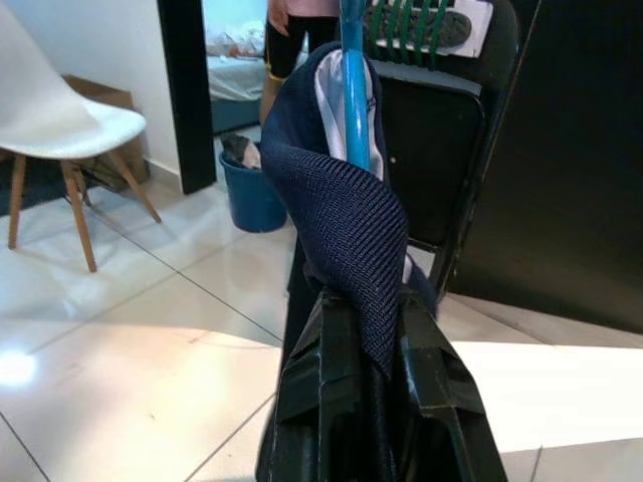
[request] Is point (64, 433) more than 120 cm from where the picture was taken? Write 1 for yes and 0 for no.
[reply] 0
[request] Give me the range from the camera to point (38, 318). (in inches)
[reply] 40.2 in
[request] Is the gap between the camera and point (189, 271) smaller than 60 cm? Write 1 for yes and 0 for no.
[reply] 0
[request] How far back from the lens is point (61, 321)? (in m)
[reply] 1.016 m
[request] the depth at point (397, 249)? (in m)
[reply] 0.078 m
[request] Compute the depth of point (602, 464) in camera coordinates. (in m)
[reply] 0.794 m
